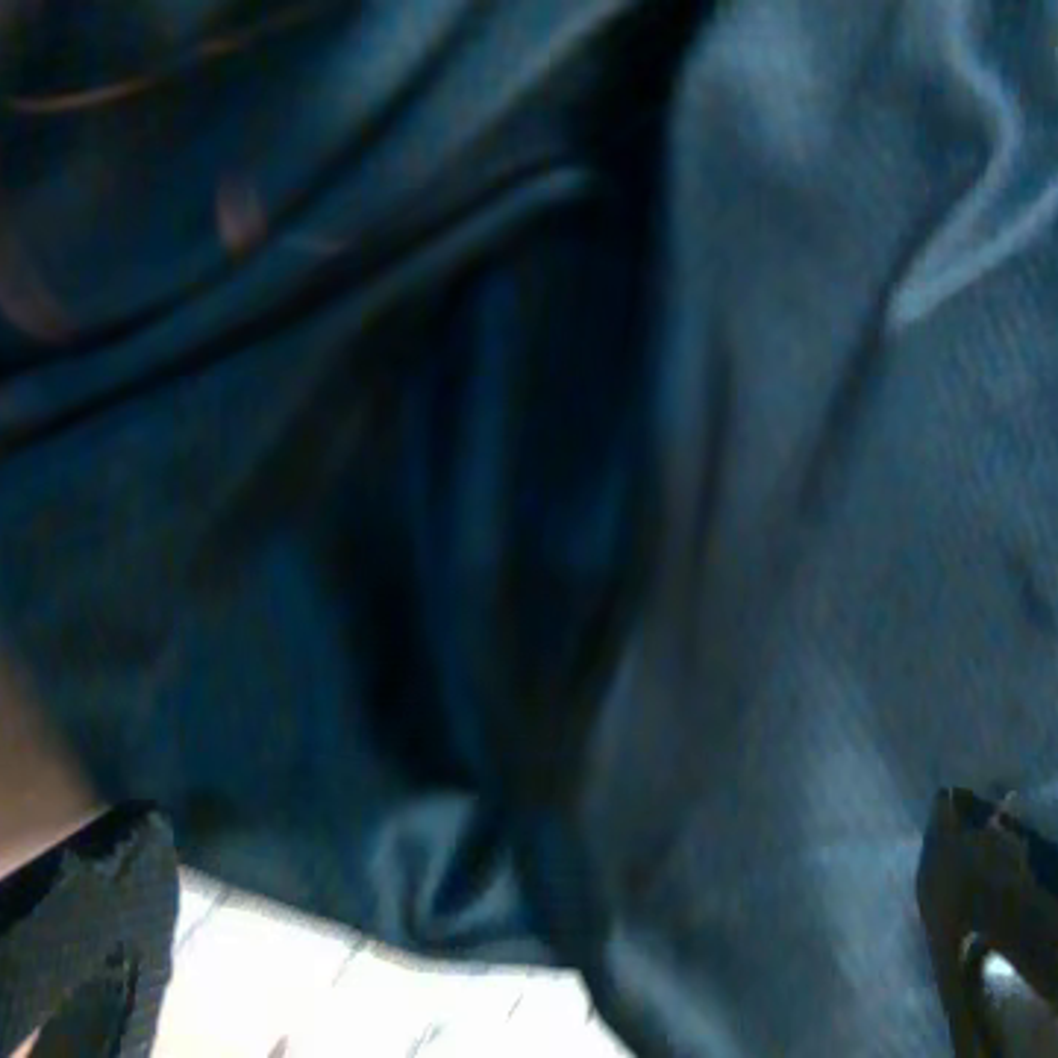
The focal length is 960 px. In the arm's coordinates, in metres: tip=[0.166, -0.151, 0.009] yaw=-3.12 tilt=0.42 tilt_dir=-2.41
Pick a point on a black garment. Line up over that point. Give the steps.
Black garment: at (709, 424)
Where the gripper would land: (480, 783)
Offset right in the image ≈ 0.029 m
Offset up in the image ≈ 0.043 m
Image right, in the arm's axes = (cos(yaw), sin(yaw)) = (cos(-3.12), sin(-3.12)) = (-1.000, -0.022)
Image up, in the arm's axes = (-sin(yaw), cos(yaw)) = (0.022, -1.000)
Move = offset right × image right + offset up × image up = 0.029 × (-1.000, -0.022) + 0.043 × (0.022, -1.000) = (-0.028, -0.044) m
Target = tip + move = (0.166, -0.151) + (-0.028, -0.044) = (0.138, -0.195) m
Length of the move = √((-0.028)² + (-0.044)²) = 0.052 m
Lined up before moving (within 0.02 m)? 0.052 ≥ 0.02, so no
